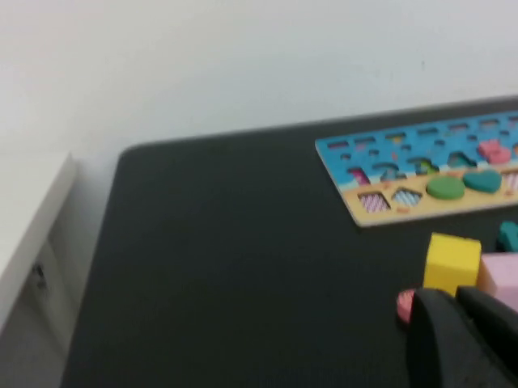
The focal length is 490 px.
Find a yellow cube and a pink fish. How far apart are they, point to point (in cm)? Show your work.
Yellow cube: at (452, 260), depth ≈ 37.5 cm
Pink fish: at (405, 304), depth ≈ 37.7 cm
Gap across the image ≈ 4.9 cm
Depth gap = 37.7 - 37.5 = 0.2 cm
Total distance = √(gap across the image² + depth gap²) = √(4.9² + 0.2²) = 4.9 cm
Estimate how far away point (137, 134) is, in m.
0.683
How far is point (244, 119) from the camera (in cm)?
69.0
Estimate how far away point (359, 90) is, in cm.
68.4
